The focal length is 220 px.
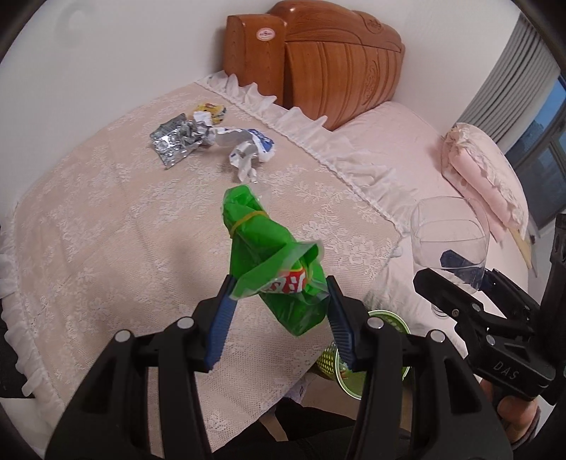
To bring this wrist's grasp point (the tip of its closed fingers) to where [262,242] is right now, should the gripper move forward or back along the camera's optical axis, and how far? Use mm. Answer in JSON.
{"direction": "back", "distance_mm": 21}

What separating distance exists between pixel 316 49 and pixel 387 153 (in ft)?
2.055

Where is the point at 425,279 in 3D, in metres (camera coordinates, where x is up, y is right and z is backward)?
(-0.030, 0.092, -0.112)

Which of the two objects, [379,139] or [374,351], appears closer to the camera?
[374,351]

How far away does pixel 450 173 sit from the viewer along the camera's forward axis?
937 millimetres

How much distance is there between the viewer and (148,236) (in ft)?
0.809

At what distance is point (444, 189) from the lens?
3.016 ft

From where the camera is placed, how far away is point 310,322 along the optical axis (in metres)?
0.107

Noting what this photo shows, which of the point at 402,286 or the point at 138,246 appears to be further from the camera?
the point at 402,286

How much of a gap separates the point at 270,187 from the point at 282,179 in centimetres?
2.4

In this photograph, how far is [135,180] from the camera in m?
0.283

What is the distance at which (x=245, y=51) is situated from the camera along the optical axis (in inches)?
14.46

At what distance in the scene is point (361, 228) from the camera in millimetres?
299

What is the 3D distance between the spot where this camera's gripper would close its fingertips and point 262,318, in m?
0.114

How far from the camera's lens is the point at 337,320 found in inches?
3.39

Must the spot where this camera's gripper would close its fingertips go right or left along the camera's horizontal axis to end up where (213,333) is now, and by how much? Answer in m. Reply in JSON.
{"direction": "left", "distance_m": 0.025}

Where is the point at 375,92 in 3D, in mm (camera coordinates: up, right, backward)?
(774, 540, -953)

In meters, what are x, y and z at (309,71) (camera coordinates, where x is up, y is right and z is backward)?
(0.476, 0.091, -0.521)

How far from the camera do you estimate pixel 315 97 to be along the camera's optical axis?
1.976 feet

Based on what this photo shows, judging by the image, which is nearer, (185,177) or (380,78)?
(185,177)

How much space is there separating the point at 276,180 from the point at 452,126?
68.44 inches

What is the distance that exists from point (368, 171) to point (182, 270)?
0.321 metres

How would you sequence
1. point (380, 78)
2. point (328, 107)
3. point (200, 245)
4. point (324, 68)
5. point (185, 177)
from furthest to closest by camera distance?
point (380, 78)
point (328, 107)
point (324, 68)
point (185, 177)
point (200, 245)

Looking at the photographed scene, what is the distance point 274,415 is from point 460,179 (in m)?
1.569

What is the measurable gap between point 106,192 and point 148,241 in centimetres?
13.3

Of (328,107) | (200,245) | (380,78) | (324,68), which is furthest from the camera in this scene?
(380,78)

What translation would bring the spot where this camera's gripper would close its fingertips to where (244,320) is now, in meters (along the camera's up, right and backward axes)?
(-0.062, -0.038, -0.091)
